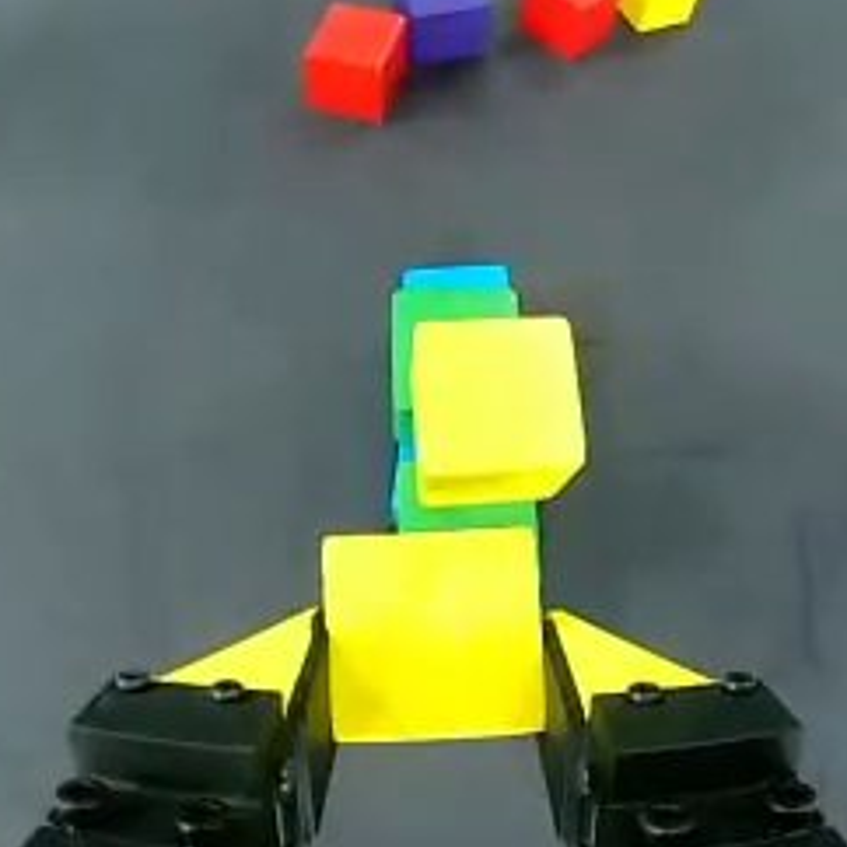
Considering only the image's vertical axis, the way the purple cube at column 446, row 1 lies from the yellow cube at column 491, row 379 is up.
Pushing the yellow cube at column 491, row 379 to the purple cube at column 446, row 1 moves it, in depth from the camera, farther
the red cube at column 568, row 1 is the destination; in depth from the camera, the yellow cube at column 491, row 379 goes farther
